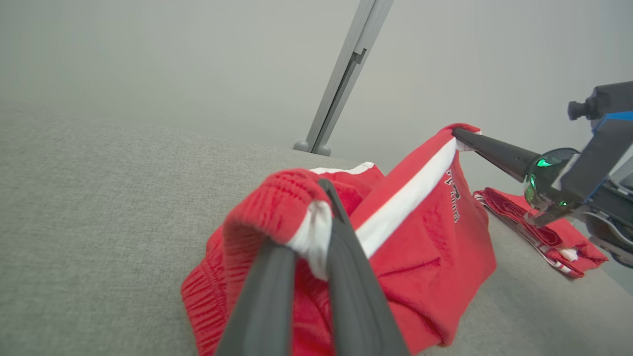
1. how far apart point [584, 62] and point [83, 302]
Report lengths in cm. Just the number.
116.1
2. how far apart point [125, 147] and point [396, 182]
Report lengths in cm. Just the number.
25.2
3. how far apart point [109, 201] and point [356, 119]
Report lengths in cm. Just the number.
57.4
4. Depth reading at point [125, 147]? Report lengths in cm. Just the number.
23.3
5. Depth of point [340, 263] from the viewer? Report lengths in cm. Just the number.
6.5
